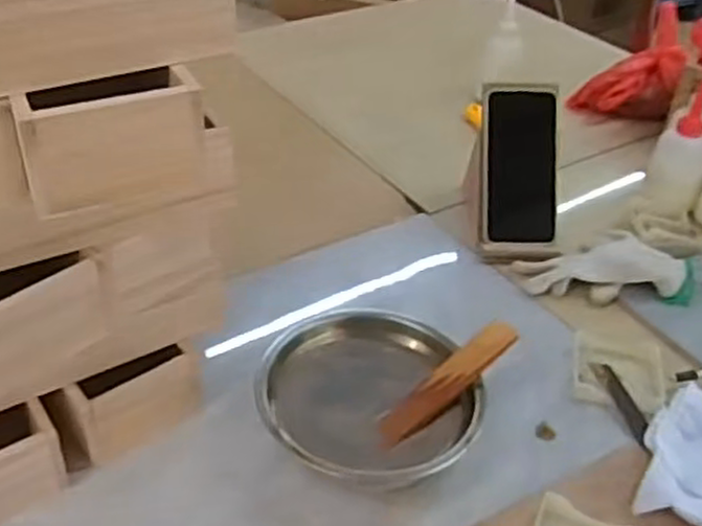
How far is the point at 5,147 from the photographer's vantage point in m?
0.422

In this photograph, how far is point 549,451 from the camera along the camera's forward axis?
2.164 feet

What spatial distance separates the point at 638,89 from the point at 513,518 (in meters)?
0.751

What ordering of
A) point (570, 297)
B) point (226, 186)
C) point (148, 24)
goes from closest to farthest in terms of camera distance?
point (148, 24), point (226, 186), point (570, 297)

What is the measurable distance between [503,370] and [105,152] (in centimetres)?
44.3

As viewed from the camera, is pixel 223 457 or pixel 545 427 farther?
pixel 545 427

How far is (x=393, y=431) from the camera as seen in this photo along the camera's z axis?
2.007 ft

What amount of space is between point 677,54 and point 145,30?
907 millimetres

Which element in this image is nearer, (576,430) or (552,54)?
(576,430)

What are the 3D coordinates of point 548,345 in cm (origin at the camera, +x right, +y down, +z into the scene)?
(18.6, 7.8, 74.9)

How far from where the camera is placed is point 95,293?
20.55 inches

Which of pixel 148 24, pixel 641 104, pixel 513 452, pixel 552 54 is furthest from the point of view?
pixel 552 54

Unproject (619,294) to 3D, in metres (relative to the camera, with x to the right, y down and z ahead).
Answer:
(0.276, 0.032, 0.819)

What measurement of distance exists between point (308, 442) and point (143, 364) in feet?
0.480

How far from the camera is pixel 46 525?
0.568 m

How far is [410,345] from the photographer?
65.6cm

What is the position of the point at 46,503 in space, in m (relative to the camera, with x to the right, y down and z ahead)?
(-0.227, 0.179, 0.579)

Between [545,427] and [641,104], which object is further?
[641,104]

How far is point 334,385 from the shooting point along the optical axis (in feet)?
2.069

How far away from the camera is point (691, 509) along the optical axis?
1.946ft

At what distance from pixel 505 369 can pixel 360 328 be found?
0.540 ft

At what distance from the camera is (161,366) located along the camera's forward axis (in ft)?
2.066

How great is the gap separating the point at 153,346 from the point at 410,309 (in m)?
0.296
